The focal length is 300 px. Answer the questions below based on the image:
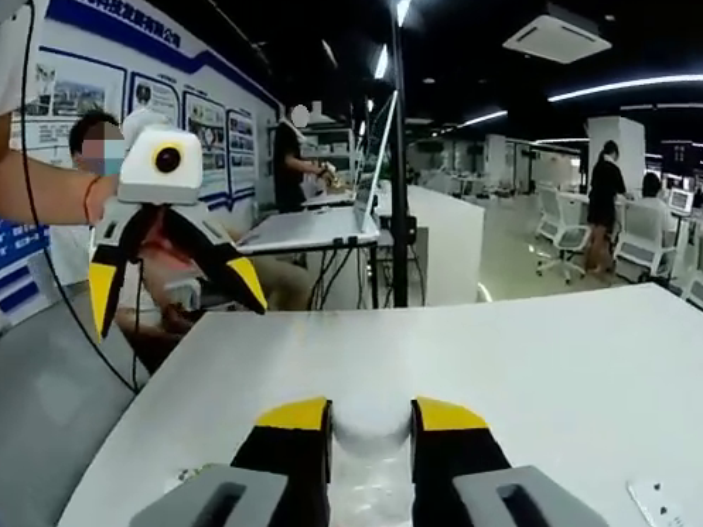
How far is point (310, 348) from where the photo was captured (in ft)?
1.465

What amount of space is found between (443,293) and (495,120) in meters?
4.159

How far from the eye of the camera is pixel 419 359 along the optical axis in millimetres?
407

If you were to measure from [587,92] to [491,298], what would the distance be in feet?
12.544

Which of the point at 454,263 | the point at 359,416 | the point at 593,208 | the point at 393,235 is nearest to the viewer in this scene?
the point at 359,416

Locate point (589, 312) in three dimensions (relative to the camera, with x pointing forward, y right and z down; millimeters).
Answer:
(466, 489, 102)

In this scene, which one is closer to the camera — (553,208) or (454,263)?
(454,263)

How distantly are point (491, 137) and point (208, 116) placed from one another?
4.484m

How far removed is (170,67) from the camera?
1.736 m

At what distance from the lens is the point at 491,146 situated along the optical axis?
4.596 metres

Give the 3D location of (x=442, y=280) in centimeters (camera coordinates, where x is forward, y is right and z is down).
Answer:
(203.6, 63.8, 11.9)

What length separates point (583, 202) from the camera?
2518 mm

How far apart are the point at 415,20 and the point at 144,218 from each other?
11.817 ft

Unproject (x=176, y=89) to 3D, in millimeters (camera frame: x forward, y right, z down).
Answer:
(1908, -1524, -1485)

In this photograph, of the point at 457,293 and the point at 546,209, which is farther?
the point at 546,209

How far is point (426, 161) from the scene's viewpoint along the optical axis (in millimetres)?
5063

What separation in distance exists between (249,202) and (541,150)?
16.320ft

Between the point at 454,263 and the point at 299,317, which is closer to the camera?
the point at 299,317

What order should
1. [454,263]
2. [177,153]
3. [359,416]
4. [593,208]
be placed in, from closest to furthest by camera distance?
[359,416]
[177,153]
[454,263]
[593,208]

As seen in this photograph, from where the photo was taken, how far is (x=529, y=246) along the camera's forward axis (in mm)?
3396

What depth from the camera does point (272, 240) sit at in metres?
0.511

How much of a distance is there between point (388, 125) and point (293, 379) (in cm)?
40.8

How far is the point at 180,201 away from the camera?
0.743 ft
